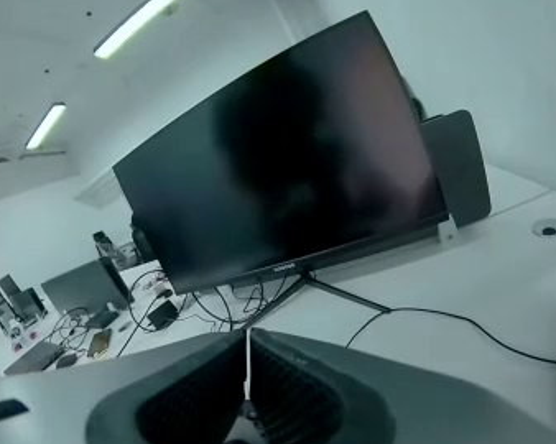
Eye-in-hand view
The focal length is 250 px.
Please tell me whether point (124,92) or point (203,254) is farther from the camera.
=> Point (124,92), by depth.
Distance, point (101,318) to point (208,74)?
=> ~3050 mm
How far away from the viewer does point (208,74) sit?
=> It's 2830 mm away.
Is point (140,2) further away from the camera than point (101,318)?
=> yes
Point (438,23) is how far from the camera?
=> Approximately 671 mm.
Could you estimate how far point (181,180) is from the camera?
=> Somewhere near 476 mm.
